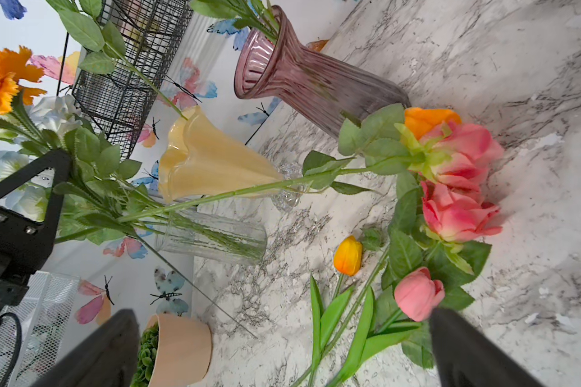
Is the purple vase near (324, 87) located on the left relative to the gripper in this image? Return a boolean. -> false
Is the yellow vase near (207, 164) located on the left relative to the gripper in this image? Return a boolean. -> true
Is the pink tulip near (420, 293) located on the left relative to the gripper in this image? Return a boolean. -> false
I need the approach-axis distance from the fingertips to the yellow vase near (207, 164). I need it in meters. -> 0.319
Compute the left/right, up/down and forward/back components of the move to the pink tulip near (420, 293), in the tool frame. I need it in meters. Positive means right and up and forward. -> [0.122, -0.127, 0.124]
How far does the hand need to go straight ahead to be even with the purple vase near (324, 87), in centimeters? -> 26.8
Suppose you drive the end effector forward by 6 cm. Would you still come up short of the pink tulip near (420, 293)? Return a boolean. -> true
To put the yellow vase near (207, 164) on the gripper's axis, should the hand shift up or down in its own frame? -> down
